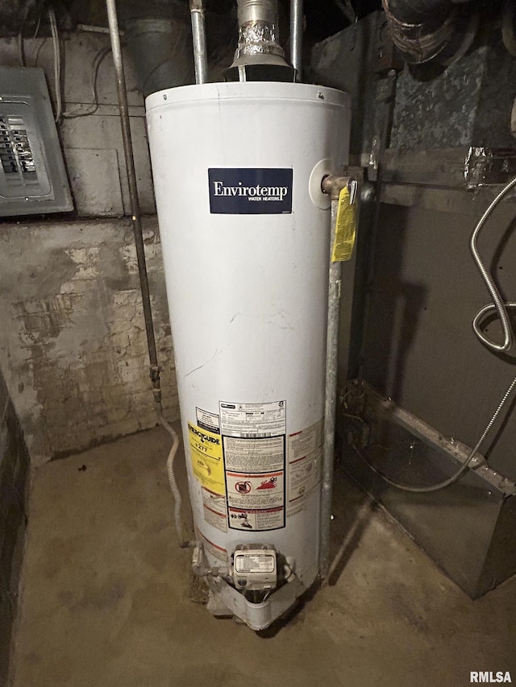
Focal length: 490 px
Looking through the camera, the flexible metal hose near column 172, row 476 is about 1.67 meters away.
Looking through the camera, the yellow hang tag is about 1.20 meters away.
Looking through the camera, the white water heater is about 1.23 meters away.
Looking through the camera, the water heater top cap is about 1.04 meters away.
Looking through the camera, the point at column 384, row 80 is about 1.71 meters away.
